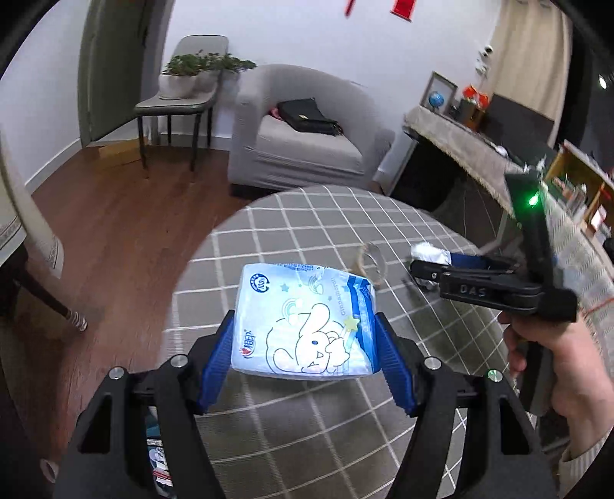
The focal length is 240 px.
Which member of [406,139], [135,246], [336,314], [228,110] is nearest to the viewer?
[336,314]

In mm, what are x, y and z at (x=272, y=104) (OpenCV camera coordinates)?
(-179, -827, 1103)

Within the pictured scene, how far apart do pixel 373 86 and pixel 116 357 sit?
188.2 cm

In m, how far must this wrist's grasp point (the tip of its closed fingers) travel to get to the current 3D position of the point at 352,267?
0.118

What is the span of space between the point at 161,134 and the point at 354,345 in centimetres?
186.0

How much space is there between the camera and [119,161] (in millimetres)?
1095

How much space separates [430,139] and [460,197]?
51.5cm

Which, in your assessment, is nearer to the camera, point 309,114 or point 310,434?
point 310,434

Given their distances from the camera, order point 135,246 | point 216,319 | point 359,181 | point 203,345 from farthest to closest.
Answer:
point 359,181, point 135,246, point 216,319, point 203,345

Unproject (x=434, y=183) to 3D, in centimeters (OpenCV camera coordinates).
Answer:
(90.9, -49.8, 142.3)

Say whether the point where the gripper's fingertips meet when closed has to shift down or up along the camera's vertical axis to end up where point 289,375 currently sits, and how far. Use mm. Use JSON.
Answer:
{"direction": "down", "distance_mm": 21}

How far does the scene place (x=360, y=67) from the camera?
3.659 feet

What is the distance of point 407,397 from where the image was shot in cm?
6.5

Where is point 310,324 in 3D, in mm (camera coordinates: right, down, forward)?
(3, 34, 111)

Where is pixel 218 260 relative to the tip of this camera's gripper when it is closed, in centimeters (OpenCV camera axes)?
(-7.7, -3.0, 7.1)

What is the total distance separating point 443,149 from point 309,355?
1369 millimetres

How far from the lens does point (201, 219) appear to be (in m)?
0.970

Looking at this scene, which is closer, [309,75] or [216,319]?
[216,319]

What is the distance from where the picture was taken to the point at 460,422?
0.139m

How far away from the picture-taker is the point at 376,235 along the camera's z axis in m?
0.292

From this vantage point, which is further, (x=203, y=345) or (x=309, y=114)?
(x=309, y=114)

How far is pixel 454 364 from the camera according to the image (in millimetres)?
184

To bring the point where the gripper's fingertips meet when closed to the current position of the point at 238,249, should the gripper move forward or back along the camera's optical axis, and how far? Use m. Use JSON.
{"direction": "forward", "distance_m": 0.087}

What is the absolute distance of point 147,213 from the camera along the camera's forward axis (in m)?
0.906

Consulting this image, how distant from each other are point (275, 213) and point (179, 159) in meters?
1.402

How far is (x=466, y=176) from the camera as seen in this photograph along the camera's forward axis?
1.333 metres

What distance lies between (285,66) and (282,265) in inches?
55.48
